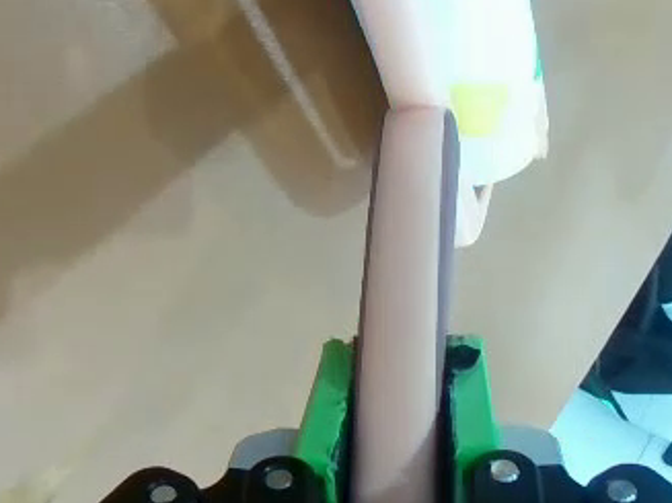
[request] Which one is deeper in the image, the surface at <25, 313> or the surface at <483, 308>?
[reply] The more distant is the surface at <483, 308>.
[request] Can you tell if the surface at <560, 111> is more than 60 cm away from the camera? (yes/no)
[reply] no
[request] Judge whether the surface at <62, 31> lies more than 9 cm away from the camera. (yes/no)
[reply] yes
